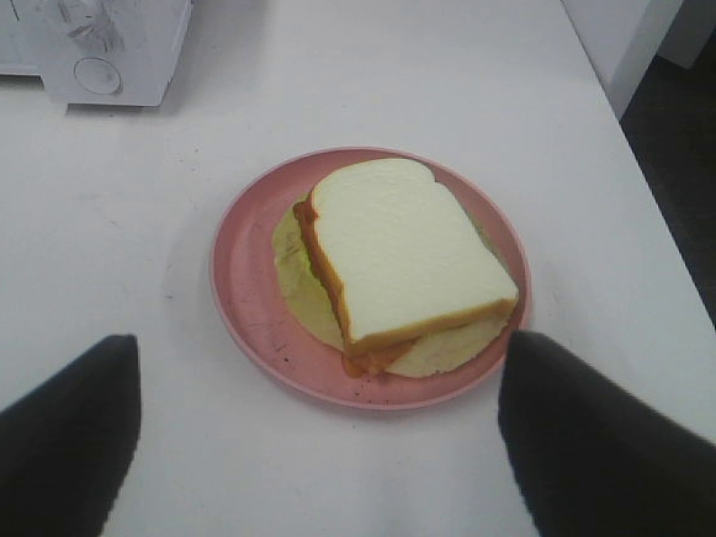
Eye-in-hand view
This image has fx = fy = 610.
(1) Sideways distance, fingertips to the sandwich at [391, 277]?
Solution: right by 1.8in
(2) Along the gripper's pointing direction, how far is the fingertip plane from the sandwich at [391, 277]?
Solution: approximately 9.0in
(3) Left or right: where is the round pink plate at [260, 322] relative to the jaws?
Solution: left
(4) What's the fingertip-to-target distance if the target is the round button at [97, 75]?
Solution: approximately 17.1in
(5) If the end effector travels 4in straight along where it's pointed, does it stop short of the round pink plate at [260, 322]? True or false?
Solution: true
